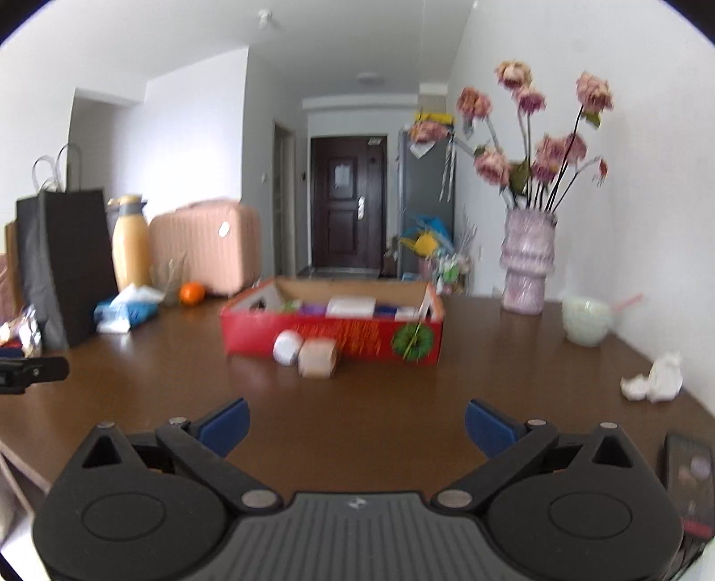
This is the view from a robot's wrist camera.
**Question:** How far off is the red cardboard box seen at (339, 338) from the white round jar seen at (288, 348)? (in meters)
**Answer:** Roughly 0.073 m in a straight line.

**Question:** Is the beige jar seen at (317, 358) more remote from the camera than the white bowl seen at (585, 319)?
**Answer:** nope

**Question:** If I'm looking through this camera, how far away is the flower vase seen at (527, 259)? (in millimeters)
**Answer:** Somewhere near 659 mm.

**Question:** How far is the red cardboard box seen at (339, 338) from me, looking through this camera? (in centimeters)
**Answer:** Roughly 45.8 cm from the viewpoint.

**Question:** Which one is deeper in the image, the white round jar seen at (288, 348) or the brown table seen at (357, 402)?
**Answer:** the white round jar

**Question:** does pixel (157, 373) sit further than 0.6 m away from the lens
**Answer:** nope

